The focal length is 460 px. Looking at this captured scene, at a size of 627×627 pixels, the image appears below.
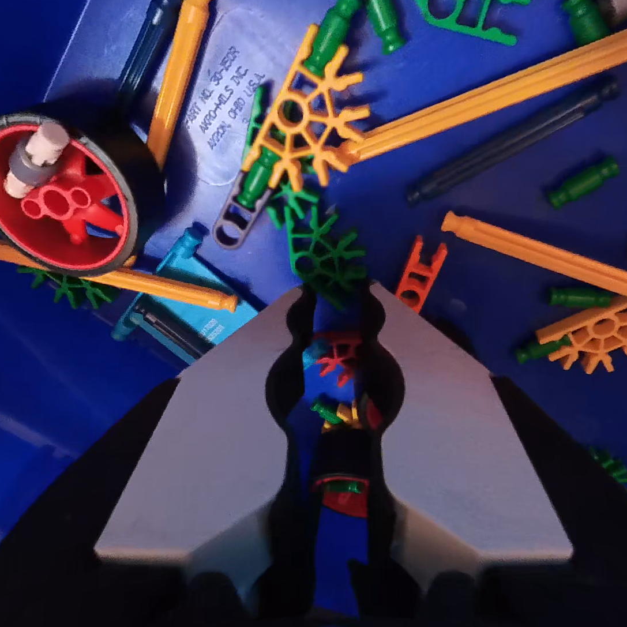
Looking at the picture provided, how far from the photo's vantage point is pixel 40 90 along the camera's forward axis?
13.2 cm

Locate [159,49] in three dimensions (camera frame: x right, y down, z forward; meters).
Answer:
(-0.037, -0.065, 0.122)

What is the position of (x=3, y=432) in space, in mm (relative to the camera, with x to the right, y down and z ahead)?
(-87, 34, 135)

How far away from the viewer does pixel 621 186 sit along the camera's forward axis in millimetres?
124

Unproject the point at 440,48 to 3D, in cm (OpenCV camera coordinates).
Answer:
(3.2, -6.4, 11.5)

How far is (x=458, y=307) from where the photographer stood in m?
0.15

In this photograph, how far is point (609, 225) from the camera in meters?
0.13

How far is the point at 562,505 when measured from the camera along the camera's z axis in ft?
0.22

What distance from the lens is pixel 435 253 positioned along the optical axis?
0.462 ft

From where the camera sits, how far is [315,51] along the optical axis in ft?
0.37

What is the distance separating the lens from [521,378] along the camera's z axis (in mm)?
163

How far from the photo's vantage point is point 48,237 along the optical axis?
137 millimetres
